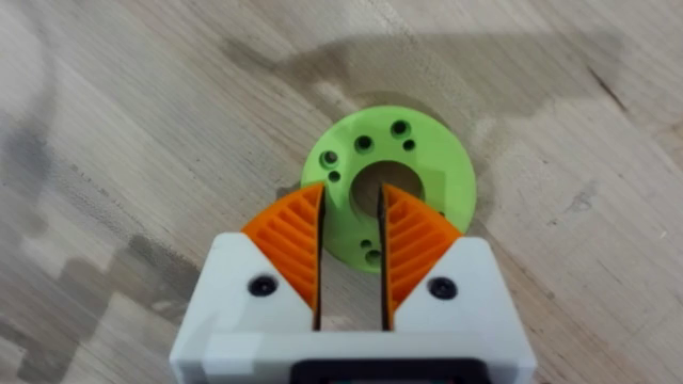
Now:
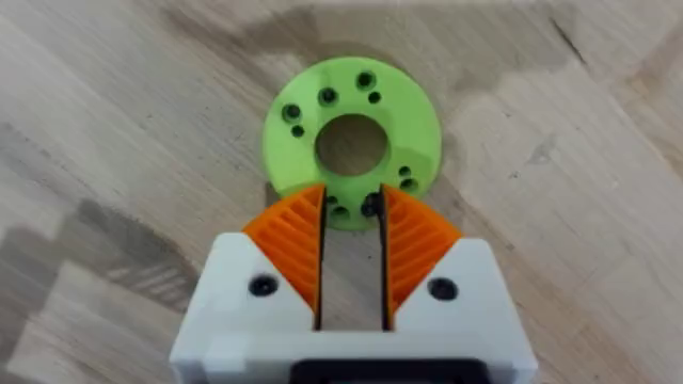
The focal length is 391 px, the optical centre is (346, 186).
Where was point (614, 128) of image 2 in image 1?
[660, 175]
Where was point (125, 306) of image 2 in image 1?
[166, 338]
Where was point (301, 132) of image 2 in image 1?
[338, 177]
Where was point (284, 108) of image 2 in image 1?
[322, 154]
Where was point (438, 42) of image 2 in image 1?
[472, 91]
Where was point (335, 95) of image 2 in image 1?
[371, 142]
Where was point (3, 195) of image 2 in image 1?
[66, 230]
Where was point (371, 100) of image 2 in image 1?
[406, 148]
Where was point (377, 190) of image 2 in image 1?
hidden
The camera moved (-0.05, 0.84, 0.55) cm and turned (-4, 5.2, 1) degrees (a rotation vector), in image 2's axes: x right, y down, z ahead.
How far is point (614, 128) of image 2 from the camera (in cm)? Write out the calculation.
Same point in image 1: (660, 175)
Lens distortion: small
With the camera's turn undone = (660, 175) rotated by (4, -5.2, -1) degrees = (606, 144)
Disparity in y = 144 - 128 = 16 px
Pixels from centre = 144 - 186 = -42 px
Depth = (focal length * move down - pixels from centre * move ahead) / disparity = (391 * 0.84 - (-42) * 0.55) / 16 = (328.44 - (-23.1)) / 16 = 351.54 / 16 = 22.0 cm
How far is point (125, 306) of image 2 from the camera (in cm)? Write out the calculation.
Same point in image 1: (166, 338)
Lens distortion: small
With the camera's turn undone = (166, 338) rotated by (4, -5.2, -1) degrees = (129, 317)
Disparity in y = 317 - 306 = 11 px
Pixels from centre = 317 - 186 = 131 px
Depth = (focal length * move down - pixels from centre * move ahead) / disparity = (391 * 0.84 - 131 * 0.55) / 11 = (328.44 - 72.05) / 11 = 256.39 / 11 = 23.3 cm
